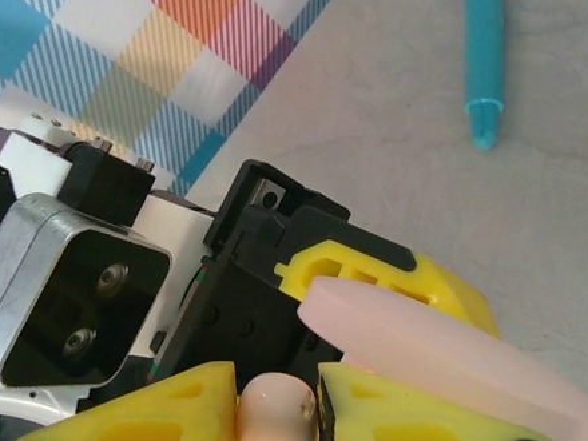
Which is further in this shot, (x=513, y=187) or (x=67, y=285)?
(x=513, y=187)

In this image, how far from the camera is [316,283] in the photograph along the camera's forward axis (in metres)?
0.108

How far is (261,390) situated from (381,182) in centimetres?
44.1

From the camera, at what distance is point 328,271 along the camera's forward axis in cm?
14.8

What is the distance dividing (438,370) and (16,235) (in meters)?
0.094

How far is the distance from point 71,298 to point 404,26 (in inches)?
21.35

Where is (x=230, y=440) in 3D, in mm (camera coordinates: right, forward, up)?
(-10, 86, -35)

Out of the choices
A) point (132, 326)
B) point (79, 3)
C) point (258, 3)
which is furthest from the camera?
point (258, 3)

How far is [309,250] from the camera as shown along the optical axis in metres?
0.149

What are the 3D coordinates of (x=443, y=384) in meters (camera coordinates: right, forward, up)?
(0.024, 0.087, -0.026)

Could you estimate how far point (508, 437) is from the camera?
67mm

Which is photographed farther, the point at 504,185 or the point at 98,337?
the point at 504,185

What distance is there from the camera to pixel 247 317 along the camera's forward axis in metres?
0.173

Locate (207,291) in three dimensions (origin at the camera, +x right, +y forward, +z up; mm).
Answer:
(-27, 164, -22)

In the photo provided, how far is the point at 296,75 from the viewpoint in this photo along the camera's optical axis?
663 mm

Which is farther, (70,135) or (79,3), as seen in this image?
(79,3)

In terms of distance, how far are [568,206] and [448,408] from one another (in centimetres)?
37.7

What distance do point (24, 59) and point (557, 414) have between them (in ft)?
2.115

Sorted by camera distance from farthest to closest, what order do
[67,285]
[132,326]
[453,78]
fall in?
1. [453,78]
2. [132,326]
3. [67,285]

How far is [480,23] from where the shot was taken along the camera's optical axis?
1.552 feet

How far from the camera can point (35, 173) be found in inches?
5.36

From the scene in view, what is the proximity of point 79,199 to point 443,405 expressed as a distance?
9.6cm

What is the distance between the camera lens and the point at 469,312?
0.130 meters
